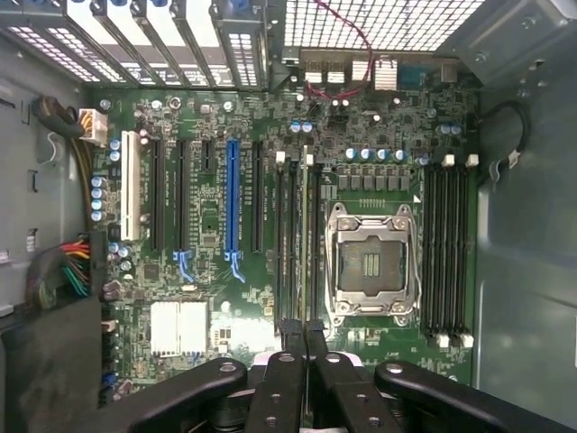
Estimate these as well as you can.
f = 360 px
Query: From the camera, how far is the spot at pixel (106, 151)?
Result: 288mm.
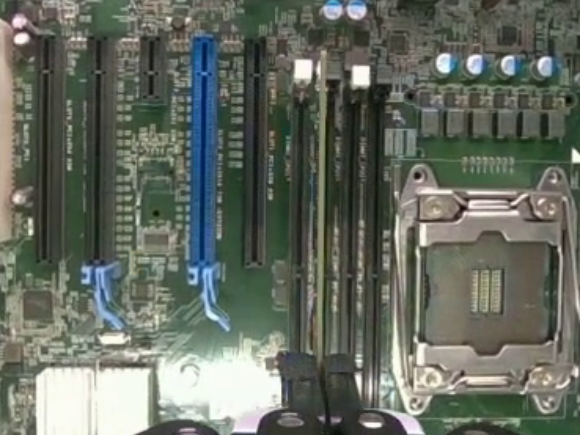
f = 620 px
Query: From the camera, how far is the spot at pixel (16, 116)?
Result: 246mm.
